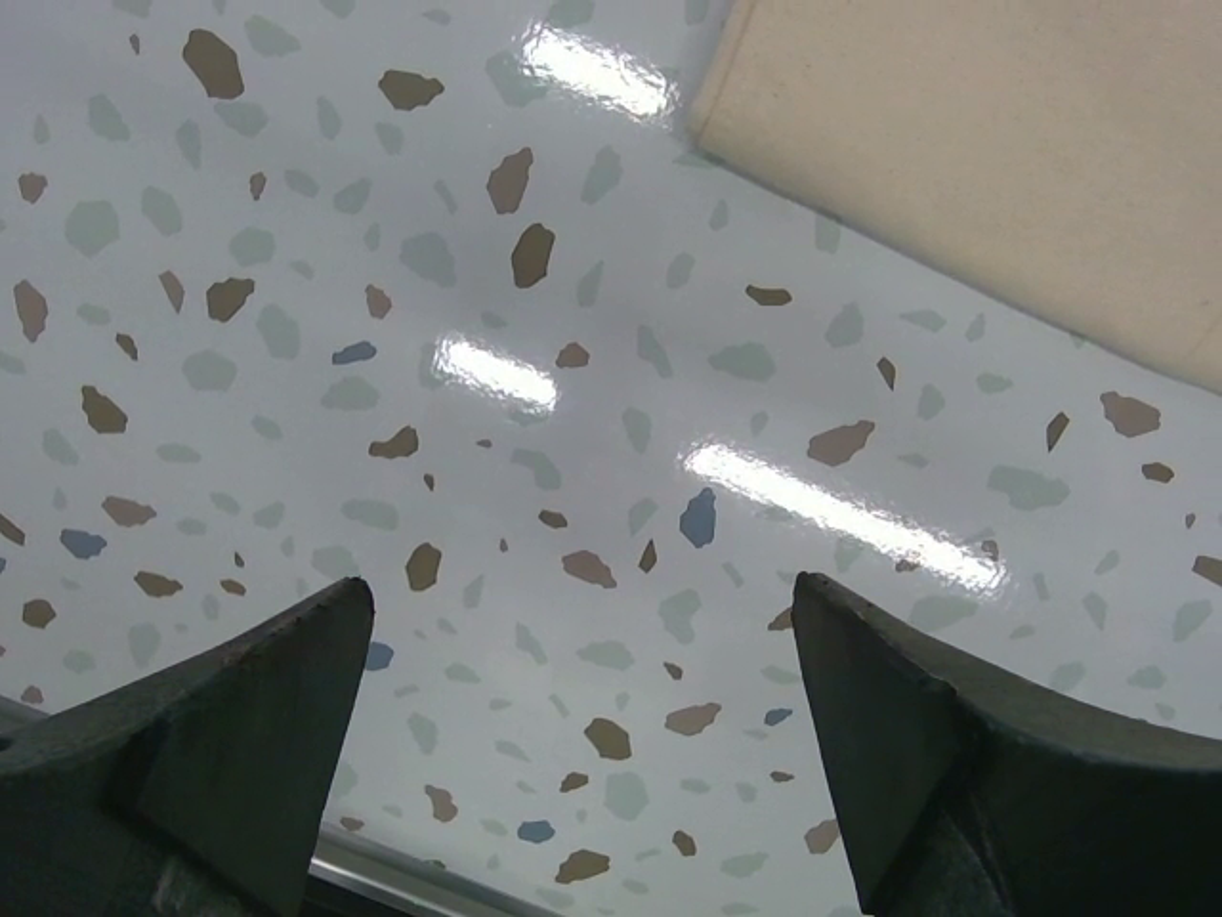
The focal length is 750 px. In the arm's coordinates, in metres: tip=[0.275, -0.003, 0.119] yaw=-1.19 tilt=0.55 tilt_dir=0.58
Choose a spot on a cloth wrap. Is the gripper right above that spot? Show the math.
Cloth wrap: pixel (993, 155)
Spot straight below the gripper: (632, 443)
Gap right in the image ~ 0.103 m
Gap up in the image ~ 0.091 m
Image right, in the arm's axes = (cos(yaw), sin(yaw)) = (cos(-1.19), sin(-1.19)) = (0.372, -0.928)
Image up, in the arm's axes = (-sin(yaw), cos(yaw)) = (0.928, 0.372)
Move = gap right * image right + gap up * image up = 0.103 * (0.372, -0.928) + 0.091 * (0.928, 0.372) = (0.123, -0.062) m
Target = tip + move = (0.275, -0.003) + (0.123, -0.062) = (0.398, -0.065) m
Distance to move = sqrt(0.123**2 + (-0.062)**2) = 0.138 m
Lined up (within 0.02 m)? 0.138 >= 0.02, so no
